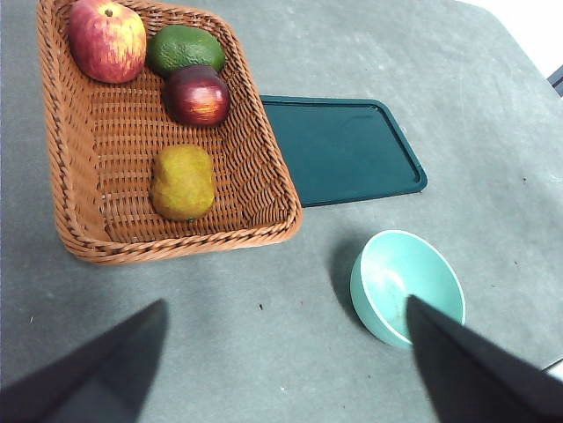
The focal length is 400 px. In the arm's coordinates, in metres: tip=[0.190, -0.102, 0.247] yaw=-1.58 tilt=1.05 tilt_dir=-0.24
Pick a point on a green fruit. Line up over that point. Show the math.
Green fruit: pixel (180, 46)
Going straight down, the gripper lands: below the image
Offset right in the image ≈ -0.062 m
Offset up in the image ≈ 0.335 m
Image right, in the arm's axes = (cos(yaw), sin(yaw)) = (cos(-1.58), sin(-1.58)) = (-0.009, -1.000)
Image up, in the arm's axes = (-sin(yaw), cos(yaw)) = (1.000, -0.009)
Move = offset right × image right + offset up × image up = -0.062 × (-0.009, -1.000) + 0.335 × (1.000, -0.009) = (0.336, 0.059) m
New position = tip + move = (0.190, -0.102) + (0.336, 0.059) = (0.526, -0.043) m
Distance to move = √(0.336² + 0.059²) = 0.341 m
Lined up to begin with (within 0.02 m)? 0.341 ≥ 0.02, so no
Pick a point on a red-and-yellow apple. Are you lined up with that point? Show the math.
Red-and-yellow apple: pixel (106, 31)
Going straight down, the gripper lands: below the image
Offset right in the image ≈ -0.125 m
Offset up in the image ≈ 0.300 m
Image right, in the arm's axes = (cos(yaw), sin(yaw)) = (cos(-1.58), sin(-1.58)) = (-0.009, -1.000)
Image up, in the arm's axes = (-sin(yaw), cos(yaw)) = (1.000, -0.009)
Move = offset right × image right + offset up × image up = -0.125 × (-0.009, -1.000) + 0.300 × (1.000, -0.009) = (0.301, 0.122) m
New position = tip + move = (0.190, -0.102) + (0.301, 0.122) = (0.491, 0.020) m
Distance to move = √(0.301² + 0.122²) = 0.325 m
Lined up (within 0.02 m)? 0.325 ≥ 0.02, so no
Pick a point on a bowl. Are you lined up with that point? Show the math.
Bowl: pixel (398, 266)
Going straight down, the gripper lands: below the image
Offset right in the image ≈ 0.221 m
Offset up in the image ≈ 0.176 m
Image right, in the arm's axes = (cos(yaw), sin(yaw)) = (cos(-1.58), sin(-1.58)) = (-0.009, -1.000)
Image up, in the arm's axes = (-sin(yaw), cos(yaw)) = (1.000, -0.009)
Move = offset right × image right + offset up × image up = 0.221 × (-0.009, -1.000) + 0.176 × (1.000, -0.009) = (0.174, -0.223) m
New position = tip + move = (0.190, -0.102) + (0.174, -0.223) = (0.364, -0.325) m
Distance to move = √(0.174² + (-0.223)²) = 0.283 m
Lined up (within 0.02 m)? 0.283 ≥ 0.02, so no
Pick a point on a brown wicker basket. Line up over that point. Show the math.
Brown wicker basket: pixel (106, 129)
Going straight down, the gripper lands: below the image
Offset right in the image ≈ -0.109 m
Offset up in the image ≈ 0.245 m
Image right, in the arm's axes = (cos(yaw), sin(yaw)) = (cos(-1.58), sin(-1.58)) = (-0.009, -1.000)
Image up, in the arm's axes = (-sin(yaw), cos(yaw)) = (1.000, -0.009)
Move = offset right × image right + offset up × image up = -0.109 × (-0.009, -1.000) + 0.245 × (1.000, -0.009) = (0.246, 0.107) m
New position = tip + move = (0.190, -0.102) + (0.246, 0.107) = (0.436, 0.005) m
Distance to move = √(0.246² + 0.107²) = 0.268 m
Lined up to begin with (within 0.02 m)? 0.268 ≥ 0.02, so no
